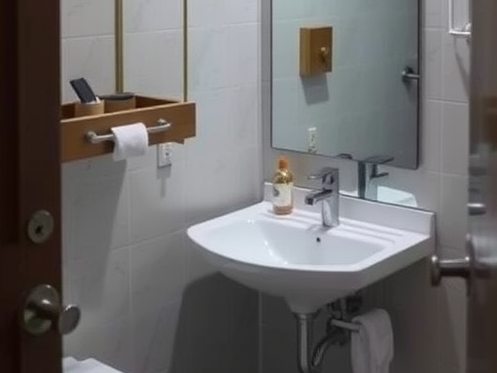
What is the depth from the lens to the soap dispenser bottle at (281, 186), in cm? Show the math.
Edge pixels: (283, 157), (282, 215)
Physical span across the line of sight ≈ 18.4 cm
Apparent span = √((283 - 282)² + (215 - 157)²) = 58 px
Focal length ≈ 940 px
Distance = focal length · physical span / apparent span = 940 · 18.4 / 58 = 298.2 cm
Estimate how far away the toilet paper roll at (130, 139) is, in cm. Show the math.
Edge pixels: (130, 124), (130, 158)
Physical span across the line of sight ≈ 8.6 cm
Apparent span = 158 - 124 = 34 px
Distance = focal length · physical span / apparent span = 940 · 8.6 / 34 = 237.8 cm
